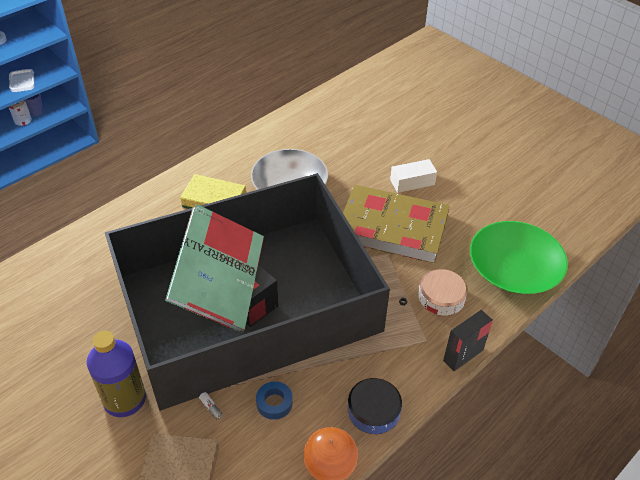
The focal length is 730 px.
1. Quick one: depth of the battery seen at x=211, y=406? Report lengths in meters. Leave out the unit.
1.161
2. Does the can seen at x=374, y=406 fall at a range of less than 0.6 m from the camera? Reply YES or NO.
NO
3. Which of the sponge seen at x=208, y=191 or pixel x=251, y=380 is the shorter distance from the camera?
pixel x=251, y=380
